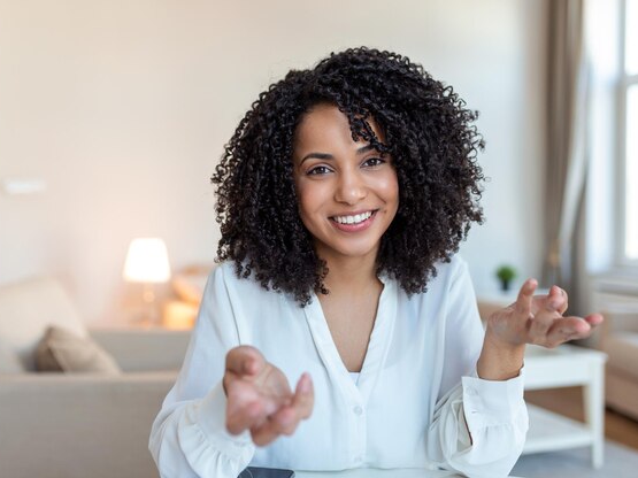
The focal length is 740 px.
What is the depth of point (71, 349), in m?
2.311
